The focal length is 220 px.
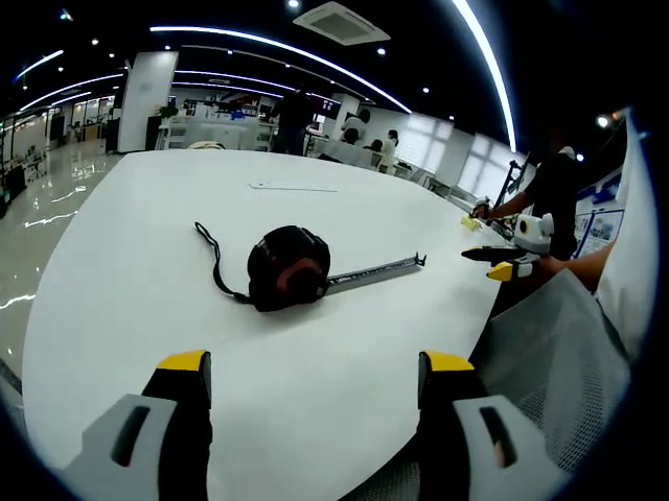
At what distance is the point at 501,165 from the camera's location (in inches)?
145.94

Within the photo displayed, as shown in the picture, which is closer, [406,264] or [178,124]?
[406,264]

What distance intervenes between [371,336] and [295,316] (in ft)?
0.29

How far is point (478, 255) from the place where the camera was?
34.3 cm

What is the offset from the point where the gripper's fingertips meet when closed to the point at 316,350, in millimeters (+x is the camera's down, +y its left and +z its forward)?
(34, 12, 86)

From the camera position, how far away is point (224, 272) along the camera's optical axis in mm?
252

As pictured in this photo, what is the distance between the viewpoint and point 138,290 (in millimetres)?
179

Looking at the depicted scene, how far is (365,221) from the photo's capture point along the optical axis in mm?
541

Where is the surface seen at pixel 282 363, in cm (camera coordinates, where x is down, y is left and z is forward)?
(9.8, 3.8, 17.9)

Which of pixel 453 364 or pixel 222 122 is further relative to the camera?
pixel 222 122

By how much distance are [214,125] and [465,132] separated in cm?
597.0

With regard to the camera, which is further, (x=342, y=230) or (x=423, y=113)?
(x=423, y=113)

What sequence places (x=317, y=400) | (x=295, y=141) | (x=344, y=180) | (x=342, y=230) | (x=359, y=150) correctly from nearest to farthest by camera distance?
(x=317, y=400) < (x=342, y=230) < (x=344, y=180) < (x=359, y=150) < (x=295, y=141)

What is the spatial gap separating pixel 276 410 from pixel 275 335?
7.8 cm

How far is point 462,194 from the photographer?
4351 mm

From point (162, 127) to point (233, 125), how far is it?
7.130 ft

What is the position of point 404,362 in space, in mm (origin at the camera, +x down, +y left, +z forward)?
(119, -88, 212)

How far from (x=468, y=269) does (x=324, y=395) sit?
20.42 inches

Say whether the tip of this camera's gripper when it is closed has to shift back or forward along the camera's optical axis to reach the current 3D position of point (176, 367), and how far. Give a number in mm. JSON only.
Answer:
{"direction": "back", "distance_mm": 45}

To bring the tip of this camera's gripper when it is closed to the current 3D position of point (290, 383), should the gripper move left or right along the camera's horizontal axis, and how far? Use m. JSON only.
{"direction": "left", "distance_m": 0.033}

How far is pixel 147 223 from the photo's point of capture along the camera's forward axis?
0.914 feet

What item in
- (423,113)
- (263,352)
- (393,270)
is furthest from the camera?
(423,113)

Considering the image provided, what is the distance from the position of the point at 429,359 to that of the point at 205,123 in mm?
1396

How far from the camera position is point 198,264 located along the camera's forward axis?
0.814 ft

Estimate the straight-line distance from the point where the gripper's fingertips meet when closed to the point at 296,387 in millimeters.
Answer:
77

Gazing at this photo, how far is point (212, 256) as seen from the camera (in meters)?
0.27

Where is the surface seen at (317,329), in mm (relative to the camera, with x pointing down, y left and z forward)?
(79, 8, 225)
